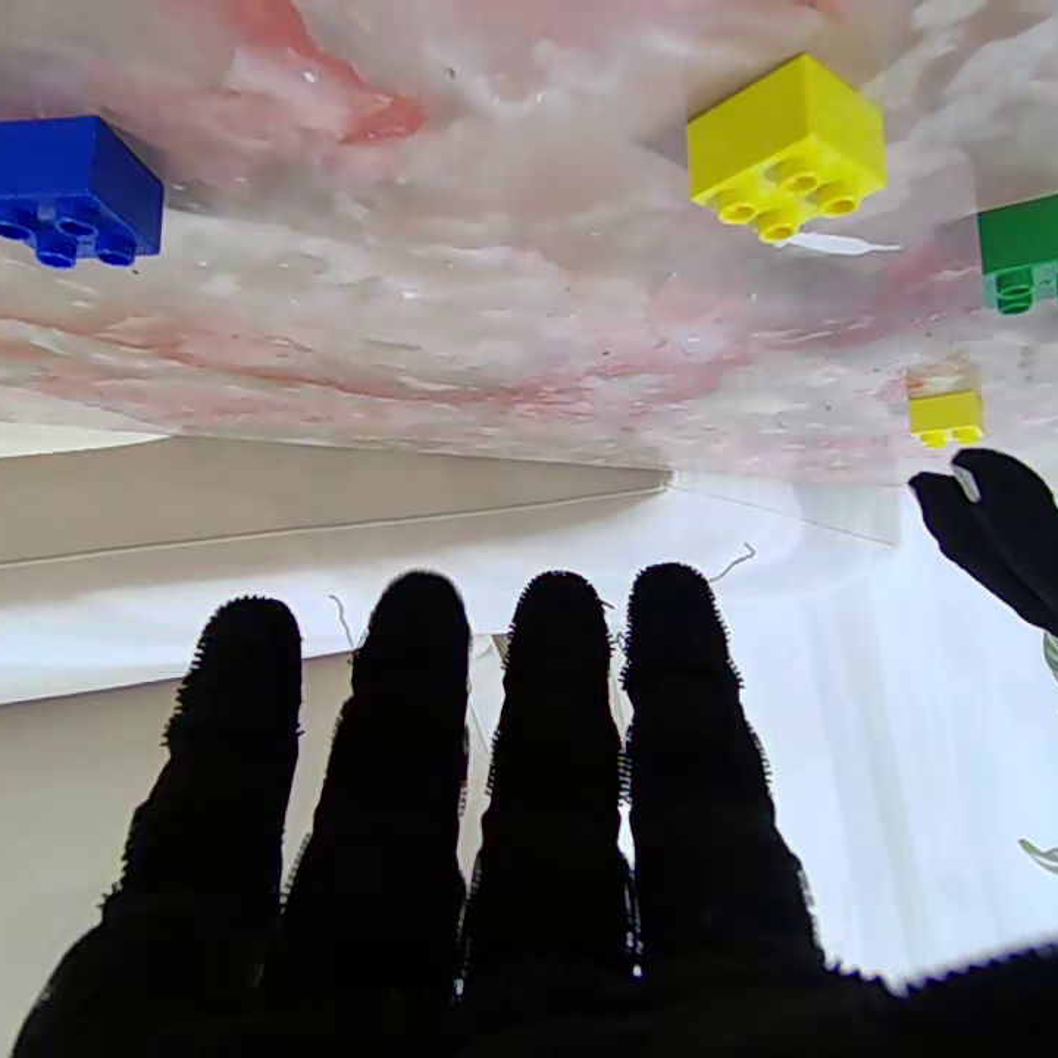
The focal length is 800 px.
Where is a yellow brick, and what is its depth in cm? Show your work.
Position in the image: (789, 146)
Endpoints: (704, 206), (875, 103)
Apparent span = sqrt((875 - 704)^2 + (206 - 103)^2) = 200 px
Real span ≈ 4.3 cm
Distance from the camera = focal length * real span / apparent span = 800 * 4.3 / 200 = 17.2 cm
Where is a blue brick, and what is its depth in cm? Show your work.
Position in the image: (63, 182)
Endpoints: (62, 118), (65, 268)
Apparent span = sqrt((65 - 62)^2 + (268 - 118)^2) = 150 px
Real span ≈ 3.7 cm
Distance from the camera = focal length * real span / apparent span = 800 * 3.7 / 150 = 19.7 cm
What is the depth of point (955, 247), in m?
0.255
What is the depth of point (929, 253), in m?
0.260
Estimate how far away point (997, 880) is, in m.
0.720
